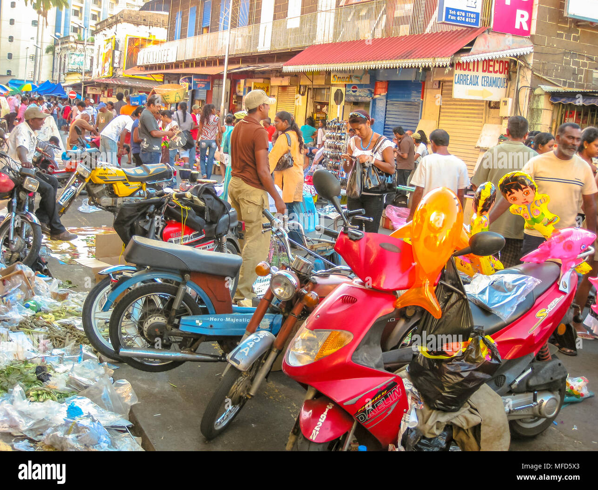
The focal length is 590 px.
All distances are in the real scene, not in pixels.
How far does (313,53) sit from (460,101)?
20.0ft

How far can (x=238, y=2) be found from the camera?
2651 centimetres

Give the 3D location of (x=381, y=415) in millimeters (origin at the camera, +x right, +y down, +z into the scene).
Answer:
(378, 785, 2710)

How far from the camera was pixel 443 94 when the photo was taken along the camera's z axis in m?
15.0

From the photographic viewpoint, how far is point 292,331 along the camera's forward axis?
3.91m

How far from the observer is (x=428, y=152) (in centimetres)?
1333

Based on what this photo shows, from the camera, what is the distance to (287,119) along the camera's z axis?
6.97m

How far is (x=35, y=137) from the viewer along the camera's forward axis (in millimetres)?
7842

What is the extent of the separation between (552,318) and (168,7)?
41.9 meters

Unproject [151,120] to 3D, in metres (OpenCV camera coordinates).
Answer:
(-2.50, -2.10, 9.95)

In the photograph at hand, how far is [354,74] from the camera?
17586mm

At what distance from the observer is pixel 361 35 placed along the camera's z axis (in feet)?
58.0

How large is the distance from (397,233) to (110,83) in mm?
34185

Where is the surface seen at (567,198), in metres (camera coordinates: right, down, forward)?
(2.28, -0.39, 4.98)

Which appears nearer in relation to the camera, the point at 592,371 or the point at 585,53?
the point at 592,371

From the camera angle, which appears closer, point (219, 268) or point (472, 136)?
point (219, 268)

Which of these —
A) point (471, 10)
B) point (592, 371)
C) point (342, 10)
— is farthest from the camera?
point (342, 10)

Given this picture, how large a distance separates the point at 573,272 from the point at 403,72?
43.3 ft

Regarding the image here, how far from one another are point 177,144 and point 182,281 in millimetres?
9607

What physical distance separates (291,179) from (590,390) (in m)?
3.85

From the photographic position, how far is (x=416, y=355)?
2923mm

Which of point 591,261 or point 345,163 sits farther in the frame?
point 345,163

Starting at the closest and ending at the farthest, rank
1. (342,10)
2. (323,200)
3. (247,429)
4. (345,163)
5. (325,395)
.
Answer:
(325,395) < (247,429) < (345,163) < (323,200) < (342,10)
